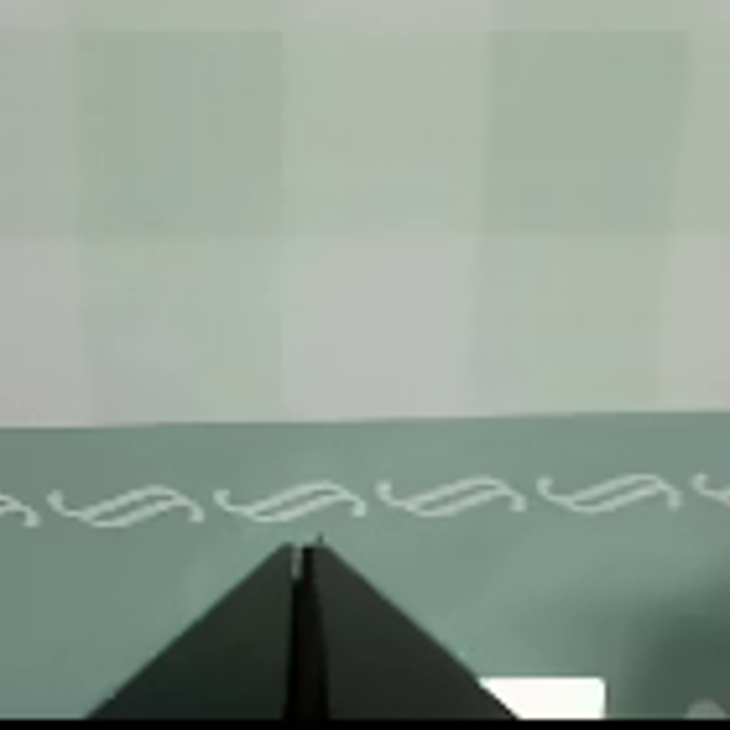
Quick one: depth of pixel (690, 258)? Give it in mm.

Approximately 268 mm

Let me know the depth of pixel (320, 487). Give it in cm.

Approximately 27.3 cm

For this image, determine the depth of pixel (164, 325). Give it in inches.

Approximately 10.0 in

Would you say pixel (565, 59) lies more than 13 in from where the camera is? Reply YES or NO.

NO

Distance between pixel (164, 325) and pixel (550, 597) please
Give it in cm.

Approximately 11.5 cm

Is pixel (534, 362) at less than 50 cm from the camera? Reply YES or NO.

YES

